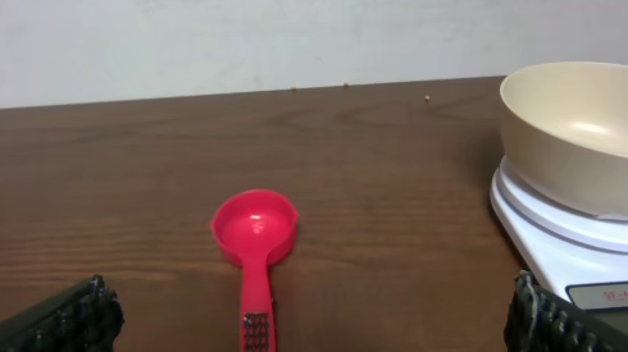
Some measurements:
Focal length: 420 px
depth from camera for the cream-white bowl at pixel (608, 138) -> In this image, the depth of the cream-white bowl at pixel (608, 138) is roughly 14.4 inches.
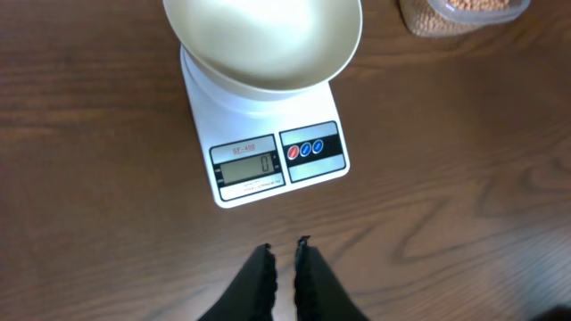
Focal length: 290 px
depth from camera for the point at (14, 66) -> In this image, the depth of the point at (14, 66) is roughly 10.6 inches.
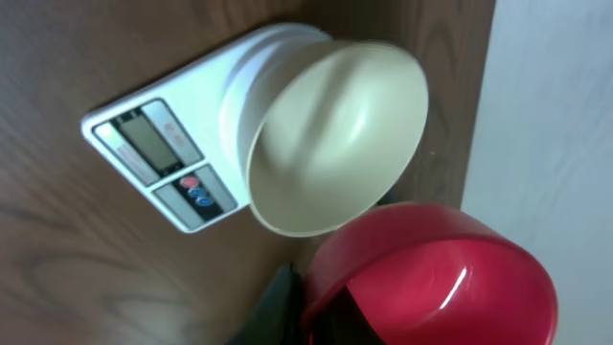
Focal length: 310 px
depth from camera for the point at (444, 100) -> In this image, the depth of the point at (444, 100) is roughly 17.7 inches.
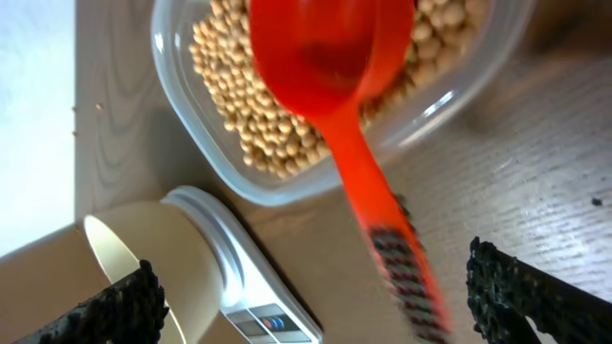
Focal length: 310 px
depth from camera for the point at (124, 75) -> In this image, the depth of the point at (124, 75) is roughly 13.6 inches.
